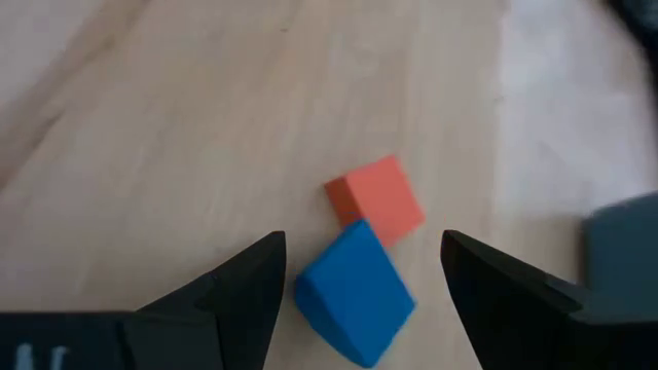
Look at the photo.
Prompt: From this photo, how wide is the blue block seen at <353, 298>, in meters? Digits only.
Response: 0.036

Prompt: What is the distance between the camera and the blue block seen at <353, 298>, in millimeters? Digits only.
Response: 103

